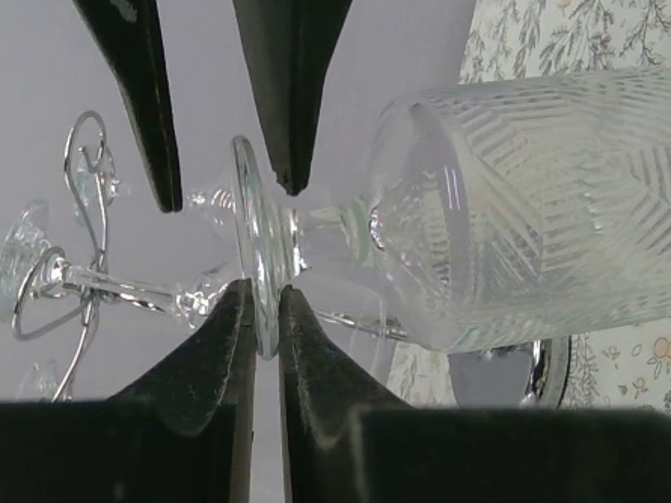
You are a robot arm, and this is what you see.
what's the real distance the spot at pixel (288, 244) to the spot at pixel (305, 83)
A string stretched from the spot at pixel (288, 244) to the spot at pixel (305, 83) would measure 3.9 cm.
So how far away from us is the spot at pixel (326, 131) in this picture?
The spot at pixel (326, 131) lies at roughly 68.0 cm from the camera.
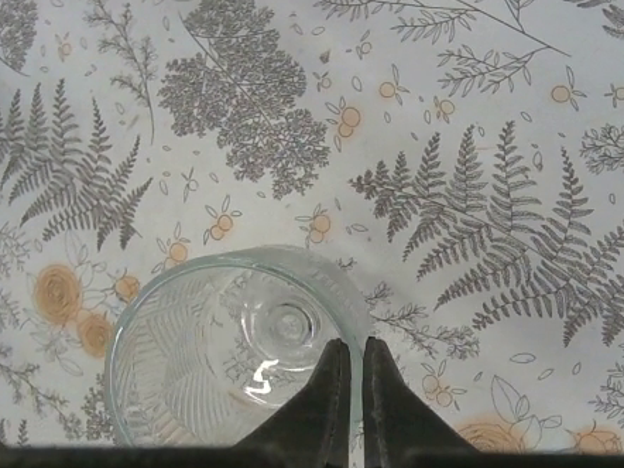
what's the real distance the spot at pixel (374, 209) to the spot at pixel (319, 232)
A string stretched from the spot at pixel (374, 209) to the spot at pixel (319, 232) would measure 3.4 cm.
So how far away from us is the spot at pixel (374, 209) in this picture?
The spot at pixel (374, 209) lies at roughly 30.0 cm from the camera.
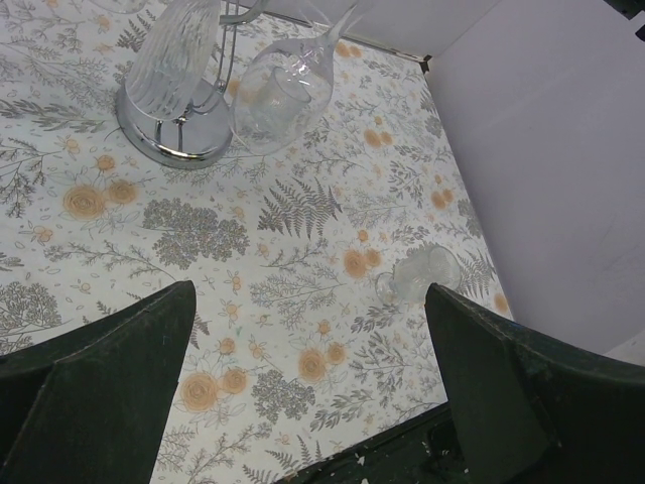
what's the real distance the spot at pixel (621, 185) to the spot at pixel (161, 260)
A string stretched from the spot at pixel (621, 185) to the spot at pixel (161, 260) would measure 74.4 cm.
So how far away from us is the spot at pixel (107, 291) in this picture?
The spot at pixel (107, 291) lies at roughly 40.5 cm from the camera.
